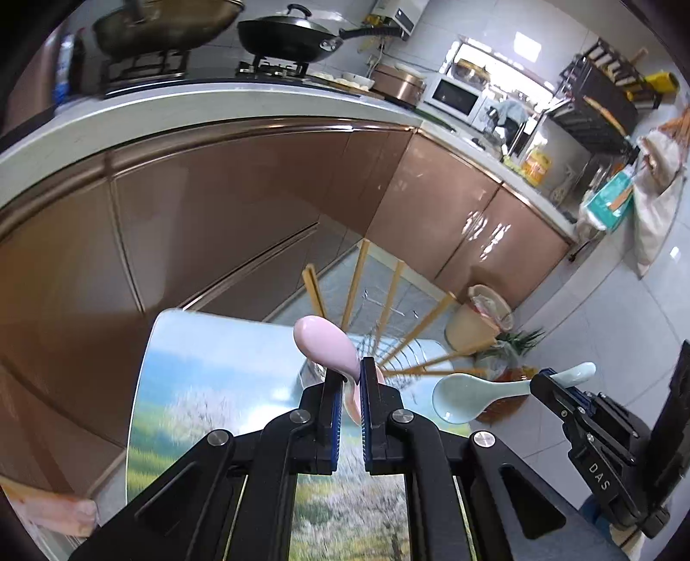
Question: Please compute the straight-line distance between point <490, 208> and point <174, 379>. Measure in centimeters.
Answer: Approx. 125 cm

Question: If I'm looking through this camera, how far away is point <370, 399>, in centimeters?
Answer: Approx. 9 cm

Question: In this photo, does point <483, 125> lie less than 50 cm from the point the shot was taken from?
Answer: No

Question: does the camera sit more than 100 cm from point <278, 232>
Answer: No

